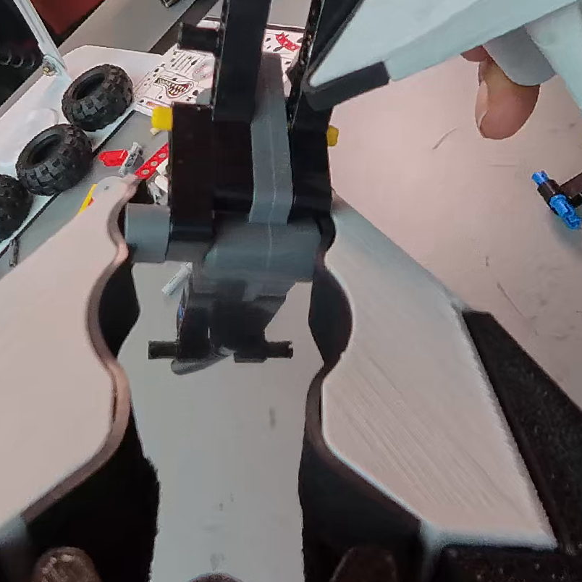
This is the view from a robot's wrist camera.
[INFO] estimated depth of pixel 125,293: 10.1 cm
[INFO] proximity winner the lego assembly at 256,5 vs pixel 98,59: the lego assembly at 256,5
[INFO] distance between the lego assembly at 256,5 and pixel 507,563: 9.5 cm
[INFO] pixel 559,457 camera distance: 7.7 cm
[INFO] shallower of pixel 86,567 and pixel 115,9: pixel 86,567
[INFO] farther of pixel 507,563 and pixel 468,56: pixel 468,56
